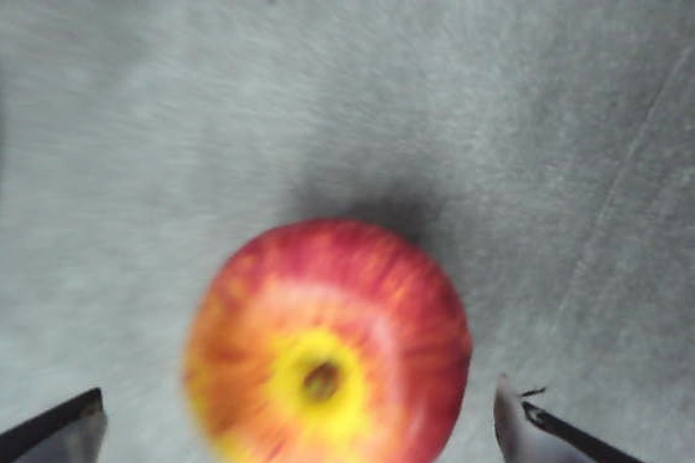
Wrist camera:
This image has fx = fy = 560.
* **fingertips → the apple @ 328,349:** 0.016 m
